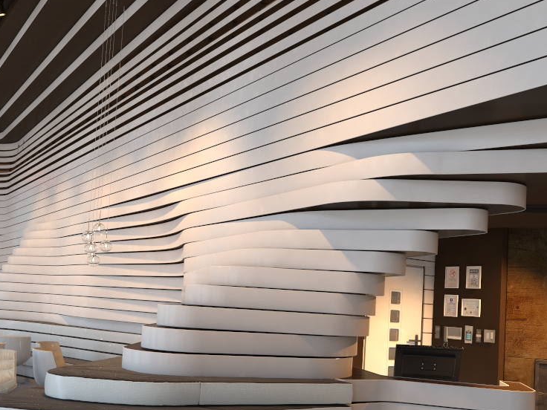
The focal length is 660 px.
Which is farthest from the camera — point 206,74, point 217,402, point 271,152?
point 206,74

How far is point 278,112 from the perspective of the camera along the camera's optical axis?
6.45 m

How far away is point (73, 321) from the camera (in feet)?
37.1

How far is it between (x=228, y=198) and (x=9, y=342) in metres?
5.05

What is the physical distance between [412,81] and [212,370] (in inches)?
103

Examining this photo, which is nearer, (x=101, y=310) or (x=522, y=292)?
(x=522, y=292)

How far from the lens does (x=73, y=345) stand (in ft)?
35.5

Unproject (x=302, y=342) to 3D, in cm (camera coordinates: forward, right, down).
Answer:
(526, 23, 112)

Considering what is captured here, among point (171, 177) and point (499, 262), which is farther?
point (171, 177)

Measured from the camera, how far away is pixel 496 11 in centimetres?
442

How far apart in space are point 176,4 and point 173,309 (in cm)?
509

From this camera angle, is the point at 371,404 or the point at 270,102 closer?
the point at 371,404

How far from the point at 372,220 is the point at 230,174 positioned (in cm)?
209

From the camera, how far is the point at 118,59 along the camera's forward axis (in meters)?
10.7

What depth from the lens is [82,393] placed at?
4.35m

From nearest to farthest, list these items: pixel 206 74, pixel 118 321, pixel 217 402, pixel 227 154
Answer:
pixel 217 402, pixel 227 154, pixel 206 74, pixel 118 321

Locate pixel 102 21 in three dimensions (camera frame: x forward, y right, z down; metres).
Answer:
(10.02, -2.59, -2.76)

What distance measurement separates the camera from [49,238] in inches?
498

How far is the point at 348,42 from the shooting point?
568cm

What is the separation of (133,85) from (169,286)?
3175 mm

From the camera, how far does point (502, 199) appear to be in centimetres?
502

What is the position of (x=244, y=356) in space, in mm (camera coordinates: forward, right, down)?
(4995, -221, 1177)

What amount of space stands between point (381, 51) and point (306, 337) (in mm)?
2352
